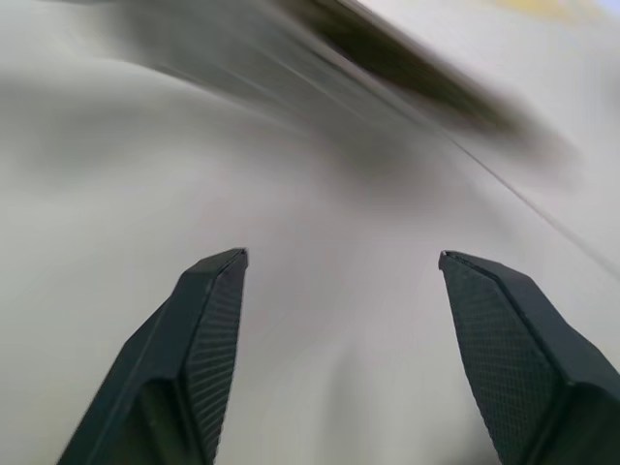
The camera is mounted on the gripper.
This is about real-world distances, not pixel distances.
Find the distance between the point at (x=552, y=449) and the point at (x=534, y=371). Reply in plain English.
distance from the point at (x=552, y=449) to the point at (x=534, y=371) is roughly 0.5 in
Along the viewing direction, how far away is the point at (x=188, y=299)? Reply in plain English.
The distance from the camera to the point at (x=188, y=299) comes out to 2.8 in.
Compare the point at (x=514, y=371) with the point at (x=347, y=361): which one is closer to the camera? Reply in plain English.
Of the point at (x=514, y=371) and the point at (x=347, y=361), the one in front from the camera's view is the point at (x=514, y=371).
